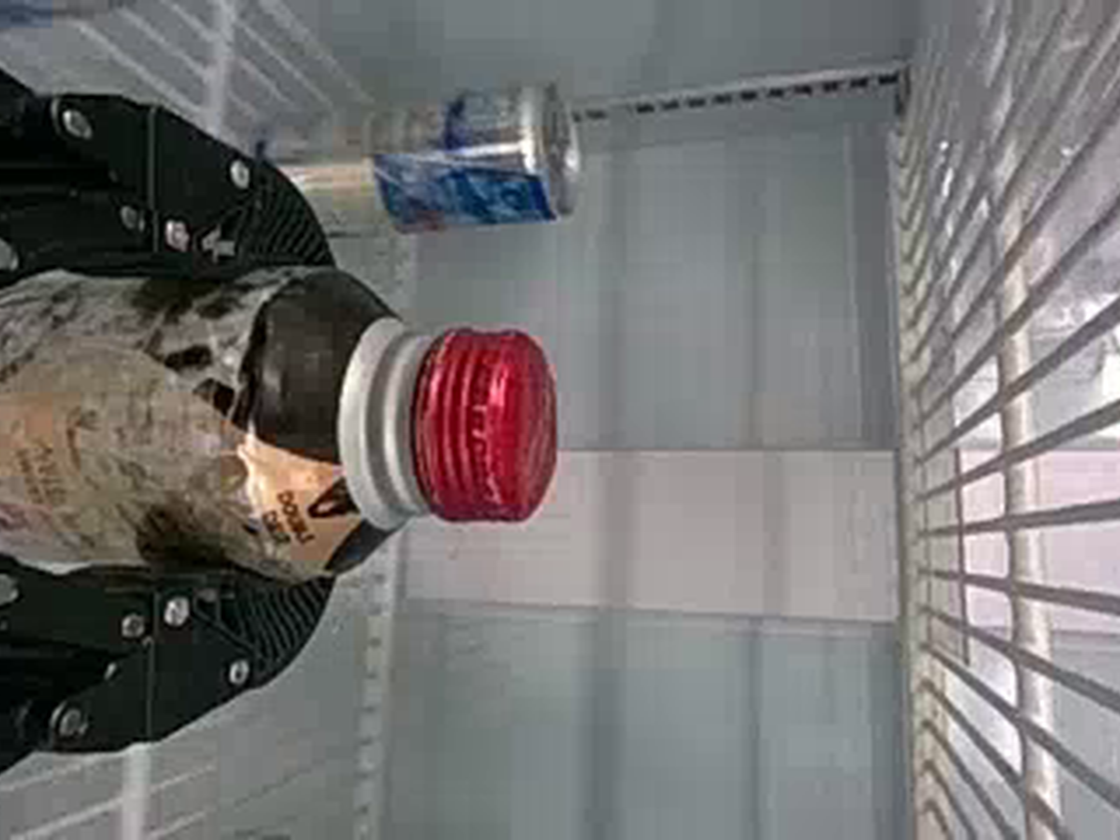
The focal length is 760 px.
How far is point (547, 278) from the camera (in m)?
0.455
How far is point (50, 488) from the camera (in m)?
0.144
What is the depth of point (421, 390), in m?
0.133
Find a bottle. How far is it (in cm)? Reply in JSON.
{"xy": [197, 425], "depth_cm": 13.0}
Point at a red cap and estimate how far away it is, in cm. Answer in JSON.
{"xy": [484, 379], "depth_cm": 12.8}
